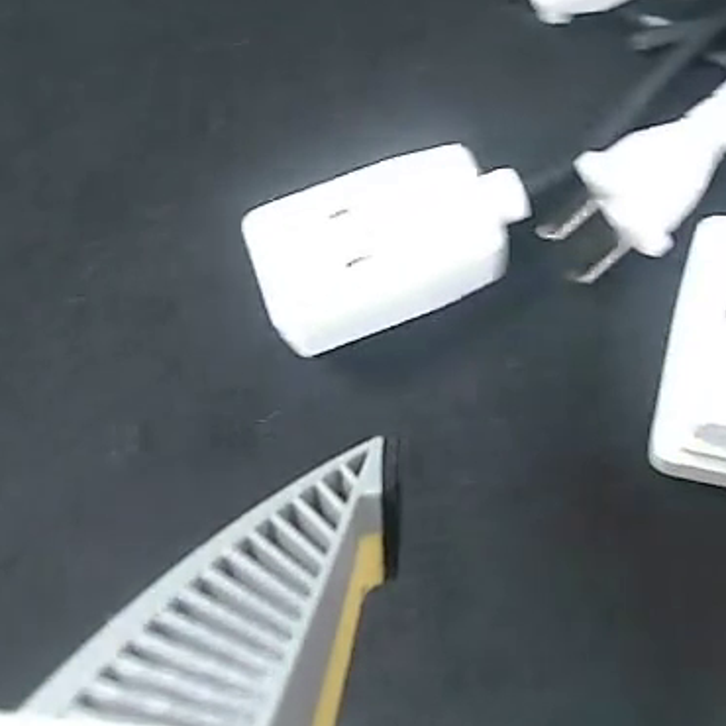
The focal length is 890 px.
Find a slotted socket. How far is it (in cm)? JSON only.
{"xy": [385, 244], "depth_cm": 17.4}
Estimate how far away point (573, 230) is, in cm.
18.5
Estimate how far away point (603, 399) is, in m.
0.175
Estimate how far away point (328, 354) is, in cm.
18.9
